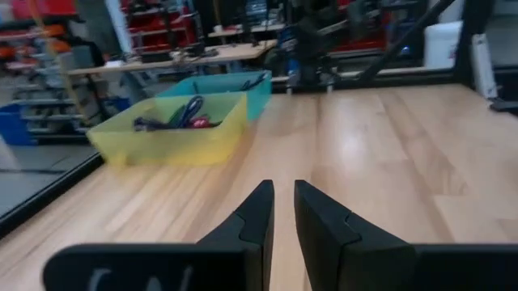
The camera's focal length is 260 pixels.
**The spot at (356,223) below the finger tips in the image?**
yes

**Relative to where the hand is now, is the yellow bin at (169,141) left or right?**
left

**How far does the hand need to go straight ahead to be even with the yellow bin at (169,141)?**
roughly 30.3 centimetres

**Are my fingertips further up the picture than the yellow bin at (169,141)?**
no

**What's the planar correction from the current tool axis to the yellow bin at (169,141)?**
15.9 centimetres to the left; 7.9 centimetres down

